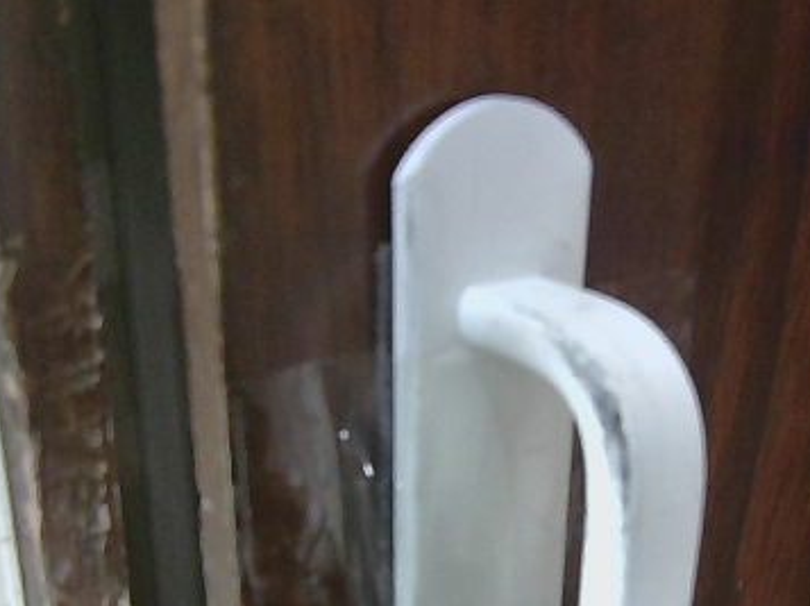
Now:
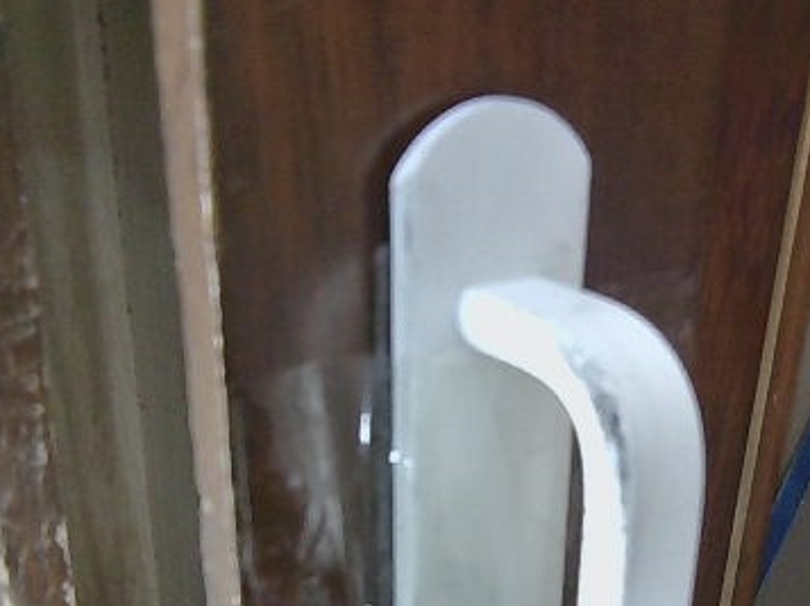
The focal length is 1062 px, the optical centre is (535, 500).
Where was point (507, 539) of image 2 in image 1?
moved
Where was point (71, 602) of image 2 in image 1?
out of view
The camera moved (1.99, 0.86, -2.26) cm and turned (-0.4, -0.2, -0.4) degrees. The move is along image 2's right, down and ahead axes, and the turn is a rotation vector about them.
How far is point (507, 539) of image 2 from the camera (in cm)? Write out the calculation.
In image 1: it moved, so can't triangulate
Depth by eye: about 14.8 cm
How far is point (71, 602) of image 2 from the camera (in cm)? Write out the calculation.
In image 1: out of view, so can't triangulate
Depth by eye: about 18.5 cm
